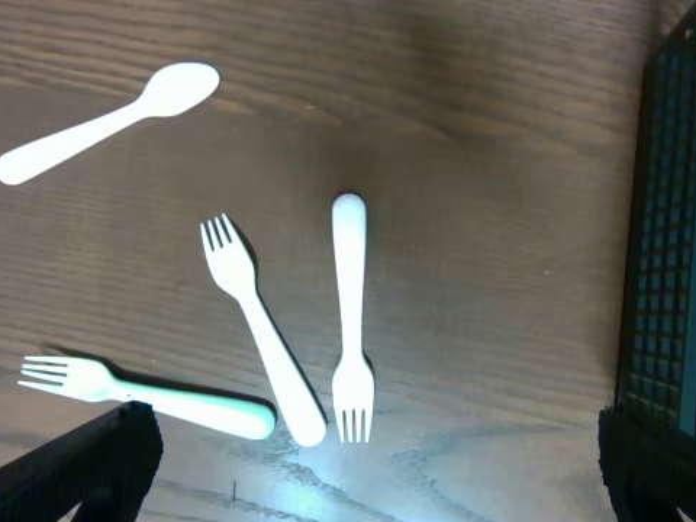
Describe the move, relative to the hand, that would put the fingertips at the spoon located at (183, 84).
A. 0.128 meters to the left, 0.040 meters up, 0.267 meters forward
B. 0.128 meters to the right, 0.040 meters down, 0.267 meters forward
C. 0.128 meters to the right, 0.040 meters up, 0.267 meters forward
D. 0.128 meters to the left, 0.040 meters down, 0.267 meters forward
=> A
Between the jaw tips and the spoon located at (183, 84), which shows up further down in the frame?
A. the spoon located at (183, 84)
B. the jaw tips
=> B
